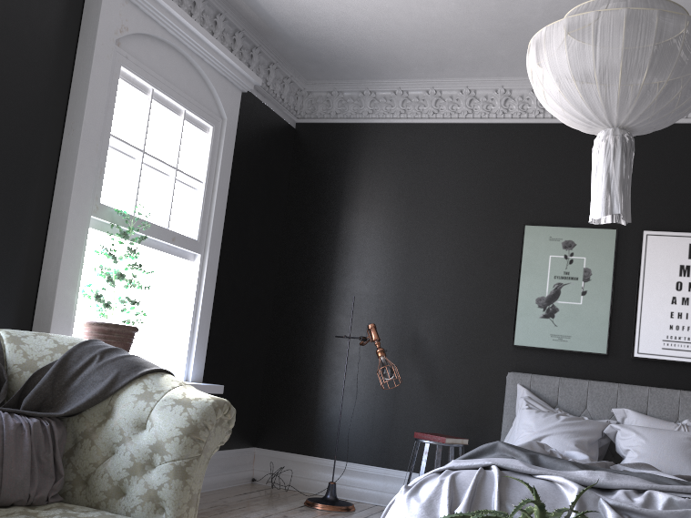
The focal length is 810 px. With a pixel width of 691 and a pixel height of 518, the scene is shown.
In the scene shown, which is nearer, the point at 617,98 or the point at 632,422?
the point at 617,98

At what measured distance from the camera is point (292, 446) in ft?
24.6

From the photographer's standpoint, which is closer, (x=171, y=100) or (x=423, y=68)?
(x=171, y=100)

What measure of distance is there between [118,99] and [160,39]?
65 cm

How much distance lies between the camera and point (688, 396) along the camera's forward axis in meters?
6.30

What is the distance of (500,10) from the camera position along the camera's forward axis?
6.05 metres

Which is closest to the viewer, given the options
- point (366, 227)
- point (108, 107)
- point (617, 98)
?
point (617, 98)

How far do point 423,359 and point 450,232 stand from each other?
1169 millimetres

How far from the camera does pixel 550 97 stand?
339 cm

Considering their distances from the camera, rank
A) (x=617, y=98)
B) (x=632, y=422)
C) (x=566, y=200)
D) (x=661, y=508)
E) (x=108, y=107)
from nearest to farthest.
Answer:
(x=617, y=98) < (x=661, y=508) < (x=108, y=107) < (x=632, y=422) < (x=566, y=200)

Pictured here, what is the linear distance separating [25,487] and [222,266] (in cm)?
382

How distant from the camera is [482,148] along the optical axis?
737 cm

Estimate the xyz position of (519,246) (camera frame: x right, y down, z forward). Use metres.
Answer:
(1.53, -0.11, 7.11)

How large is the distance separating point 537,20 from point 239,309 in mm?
3439

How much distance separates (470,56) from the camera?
695 cm

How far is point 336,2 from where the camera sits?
6226 millimetres

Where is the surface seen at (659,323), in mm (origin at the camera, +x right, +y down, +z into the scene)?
(2552, 526, 6561)

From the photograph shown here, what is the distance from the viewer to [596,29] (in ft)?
10.2

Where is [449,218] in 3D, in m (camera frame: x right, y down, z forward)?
(0.94, -0.36, 7.36)

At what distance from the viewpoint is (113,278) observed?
5.16m

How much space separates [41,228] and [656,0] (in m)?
3.50

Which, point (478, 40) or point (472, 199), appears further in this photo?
point (472, 199)

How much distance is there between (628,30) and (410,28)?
3.65m
